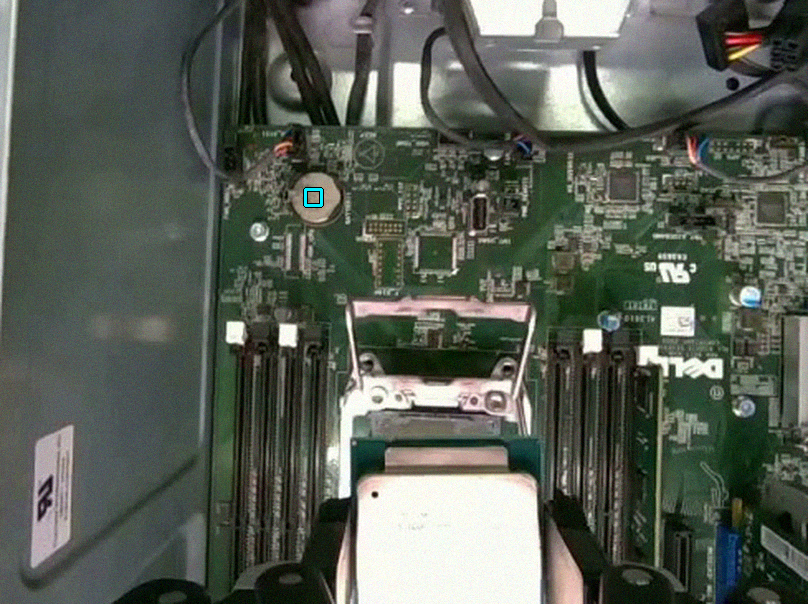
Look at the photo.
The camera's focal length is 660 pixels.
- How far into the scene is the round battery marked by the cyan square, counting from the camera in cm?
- 26.2 cm
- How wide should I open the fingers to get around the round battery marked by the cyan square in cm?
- 2.3 cm
